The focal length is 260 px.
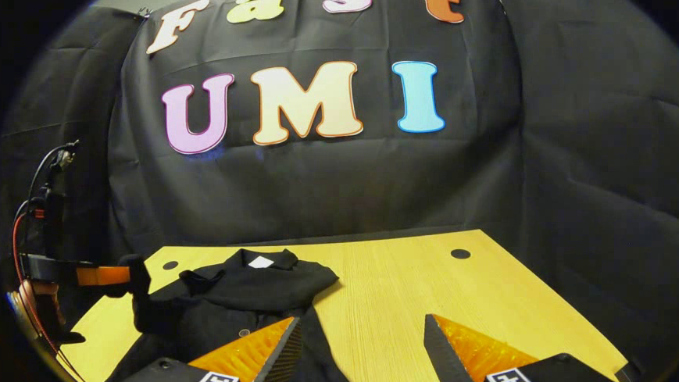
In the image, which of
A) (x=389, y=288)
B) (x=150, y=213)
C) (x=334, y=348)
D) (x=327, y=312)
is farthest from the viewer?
(x=150, y=213)

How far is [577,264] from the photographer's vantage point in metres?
0.553

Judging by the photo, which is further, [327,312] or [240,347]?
[327,312]

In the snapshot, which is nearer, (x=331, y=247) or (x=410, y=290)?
(x=410, y=290)

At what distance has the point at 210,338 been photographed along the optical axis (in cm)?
32.4

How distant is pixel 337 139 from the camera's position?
2.596ft

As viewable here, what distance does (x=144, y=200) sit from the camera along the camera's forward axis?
81.4 centimetres

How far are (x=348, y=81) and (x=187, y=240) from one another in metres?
0.850

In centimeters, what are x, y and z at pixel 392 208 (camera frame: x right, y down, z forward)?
(17.7, 6.2, 84.7)

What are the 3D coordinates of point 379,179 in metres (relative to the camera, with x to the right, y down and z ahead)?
(0.127, -0.045, 0.820)

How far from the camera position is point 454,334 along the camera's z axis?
0.329 ft

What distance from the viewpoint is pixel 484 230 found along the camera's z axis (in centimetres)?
87.7

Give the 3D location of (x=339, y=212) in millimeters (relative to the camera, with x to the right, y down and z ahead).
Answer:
(1, 76, 839)

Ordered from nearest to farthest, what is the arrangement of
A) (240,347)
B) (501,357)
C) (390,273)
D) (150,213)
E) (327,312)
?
(501,357), (240,347), (327,312), (390,273), (150,213)

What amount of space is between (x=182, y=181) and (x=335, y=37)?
2.512ft

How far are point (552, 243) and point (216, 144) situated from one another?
123.9 cm

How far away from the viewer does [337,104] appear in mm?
777

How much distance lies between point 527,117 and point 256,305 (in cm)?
109.0

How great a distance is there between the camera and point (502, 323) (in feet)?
0.988

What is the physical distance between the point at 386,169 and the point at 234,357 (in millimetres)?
773

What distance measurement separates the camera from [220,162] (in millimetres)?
792

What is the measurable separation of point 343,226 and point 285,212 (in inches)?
7.82

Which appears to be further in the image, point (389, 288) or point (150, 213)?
point (150, 213)
